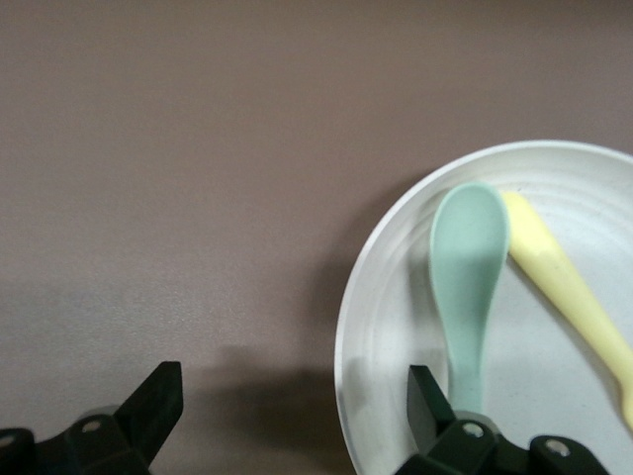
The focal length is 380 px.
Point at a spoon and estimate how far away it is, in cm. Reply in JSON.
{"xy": [469, 232], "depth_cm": 17.7}
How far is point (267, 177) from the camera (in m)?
0.200
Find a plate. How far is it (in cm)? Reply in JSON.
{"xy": [548, 386], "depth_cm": 18.4}
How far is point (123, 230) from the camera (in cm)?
19.3
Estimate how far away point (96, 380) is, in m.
0.181
